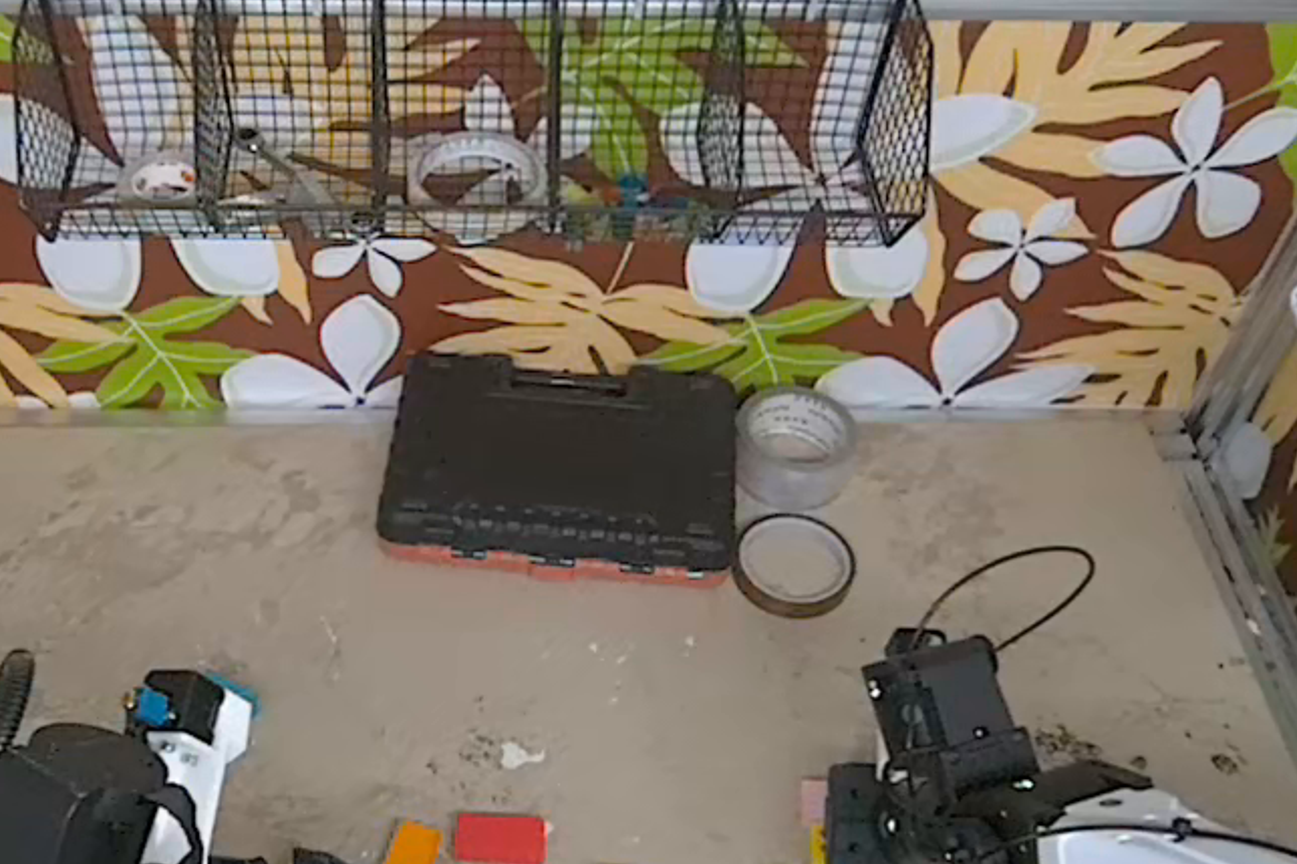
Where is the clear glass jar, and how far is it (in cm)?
(790, 446), 120.2 cm
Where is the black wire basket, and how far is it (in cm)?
(260, 73), 99.1 cm
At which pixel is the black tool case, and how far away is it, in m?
(492, 462), 1.149 m
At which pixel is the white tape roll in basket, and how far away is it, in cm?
(456, 164), 99.8 cm
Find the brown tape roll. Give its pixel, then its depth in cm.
(786, 564), 112.0 cm
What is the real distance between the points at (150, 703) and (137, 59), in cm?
51.0
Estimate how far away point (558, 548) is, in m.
1.086
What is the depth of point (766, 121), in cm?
102.3
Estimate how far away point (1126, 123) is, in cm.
105.6
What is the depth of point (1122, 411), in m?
1.276
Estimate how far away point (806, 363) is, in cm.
123.1
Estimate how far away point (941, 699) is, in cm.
74.1
